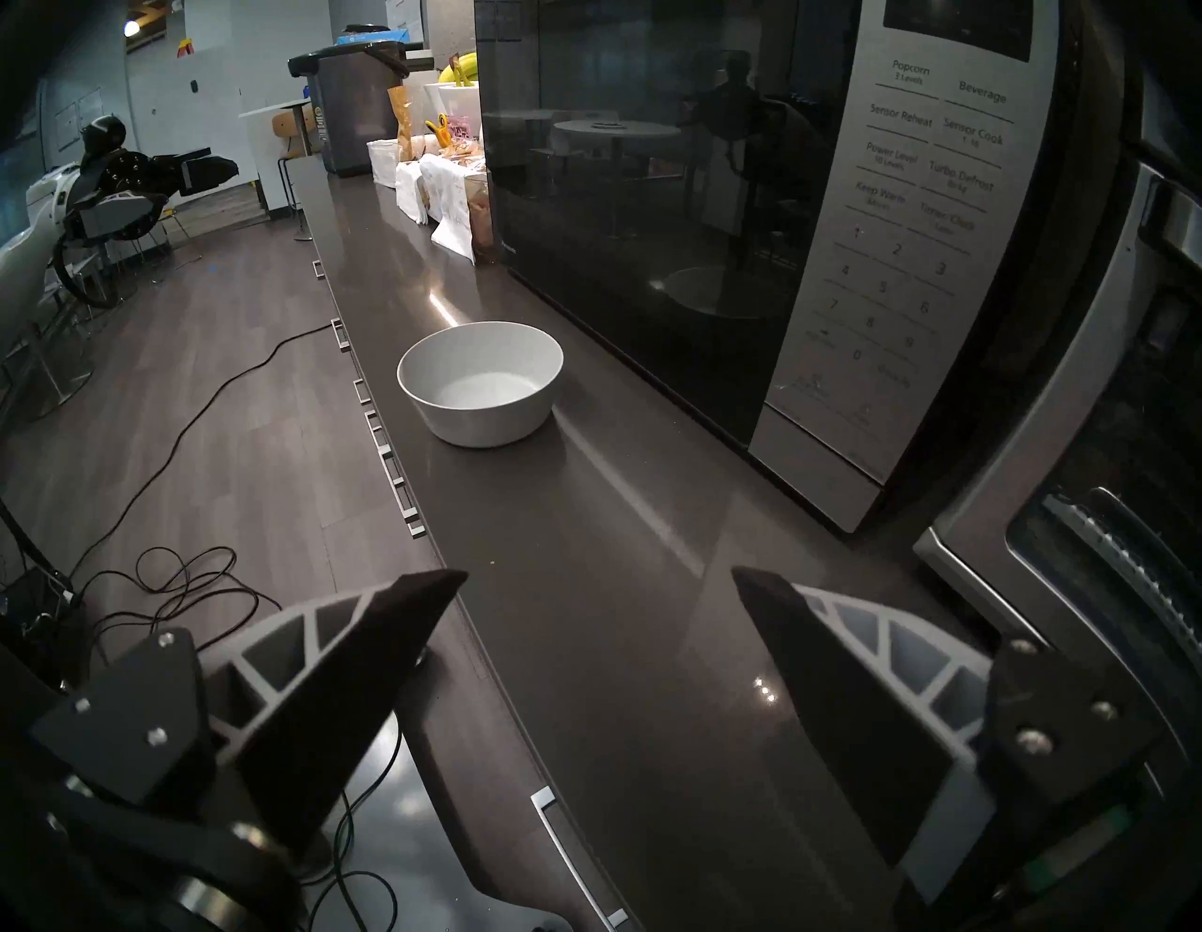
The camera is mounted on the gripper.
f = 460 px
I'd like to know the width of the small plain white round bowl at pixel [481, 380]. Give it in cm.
I'd put it at 11.4 cm.
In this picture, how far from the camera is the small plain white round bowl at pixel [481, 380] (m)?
About 0.384 m from the camera.
